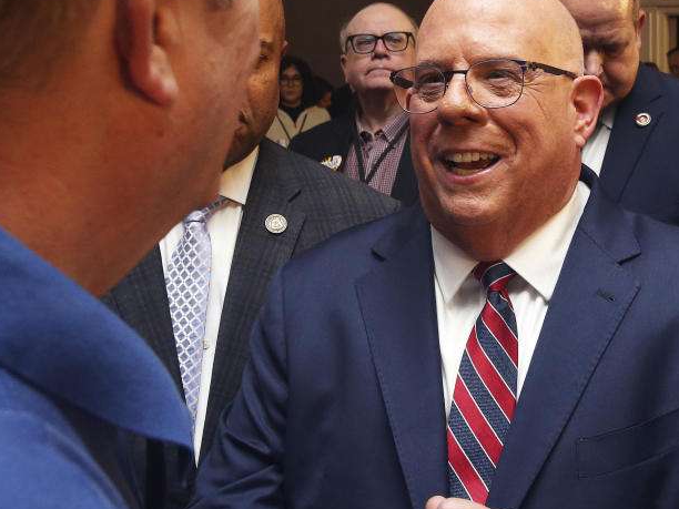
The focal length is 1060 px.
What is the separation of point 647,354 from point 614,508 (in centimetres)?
24

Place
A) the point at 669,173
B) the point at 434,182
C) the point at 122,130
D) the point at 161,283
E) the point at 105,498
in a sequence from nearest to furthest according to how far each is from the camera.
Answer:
the point at 105,498
the point at 122,130
the point at 434,182
the point at 161,283
the point at 669,173

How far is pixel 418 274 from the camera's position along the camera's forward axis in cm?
181

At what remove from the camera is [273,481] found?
5.59ft

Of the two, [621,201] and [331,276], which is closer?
[331,276]

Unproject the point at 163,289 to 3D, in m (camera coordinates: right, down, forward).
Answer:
(-0.36, 0.07, 2.17)

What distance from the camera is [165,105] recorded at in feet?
2.54

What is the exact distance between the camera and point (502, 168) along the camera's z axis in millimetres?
1813

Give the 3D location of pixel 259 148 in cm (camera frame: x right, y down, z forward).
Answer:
(-18, -24, 244)

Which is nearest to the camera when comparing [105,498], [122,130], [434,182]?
[105,498]

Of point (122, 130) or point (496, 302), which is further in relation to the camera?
point (496, 302)

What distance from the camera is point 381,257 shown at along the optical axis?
6.12 feet

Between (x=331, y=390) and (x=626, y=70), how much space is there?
1.84 m

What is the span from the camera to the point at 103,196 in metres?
0.76

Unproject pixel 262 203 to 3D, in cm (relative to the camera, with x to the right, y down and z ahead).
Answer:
(-17, -11, 232)

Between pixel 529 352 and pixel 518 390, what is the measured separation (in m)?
0.08

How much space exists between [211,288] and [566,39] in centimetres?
87

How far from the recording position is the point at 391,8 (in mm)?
4453

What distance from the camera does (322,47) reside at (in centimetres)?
945

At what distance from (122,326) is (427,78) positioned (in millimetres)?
1280

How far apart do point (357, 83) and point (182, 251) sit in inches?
87.8

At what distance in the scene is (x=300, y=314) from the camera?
180cm

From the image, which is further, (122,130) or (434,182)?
(434,182)
